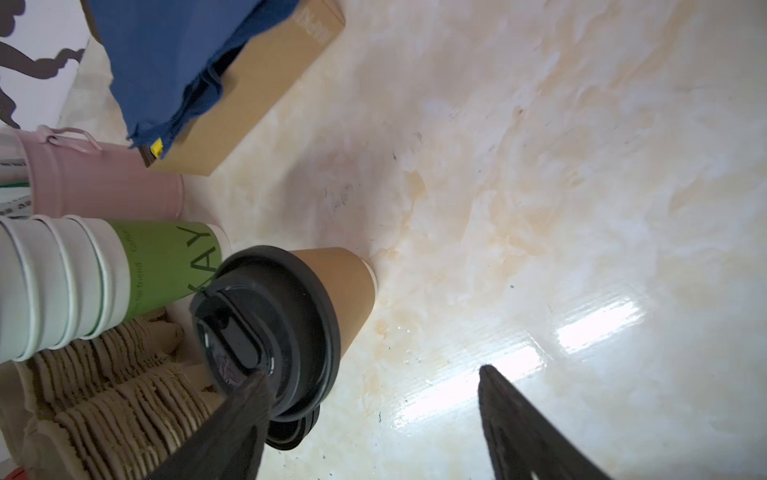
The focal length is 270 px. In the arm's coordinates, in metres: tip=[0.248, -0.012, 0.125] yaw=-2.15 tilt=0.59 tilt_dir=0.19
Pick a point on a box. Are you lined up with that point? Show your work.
Box: pixel (281, 52)
Going straight down, the gripper lands at: (442, 296)
Error right in the image: about -0.116 m
Error up in the image: about 0.170 m
Image right, in the arm's axes = (cos(yaw), sin(yaw)) = (cos(-2.15), sin(-2.15)) = (-0.547, -0.837)
Image up, in the arm's axes = (-sin(yaw), cos(yaw)) = (0.837, -0.547)
Move = error right * image right + error up * image up = -0.116 * (-0.547, -0.837) + 0.170 * (0.837, -0.547) = (0.206, 0.004) m
Goal = tip + move = (0.248, -0.012) + (0.206, 0.004) = (0.454, -0.008) m
Distance to move = sqrt(0.206^2 + 0.004^2) = 0.206 m
Lined up (within 0.02 m)? 0.206 >= 0.02, so no
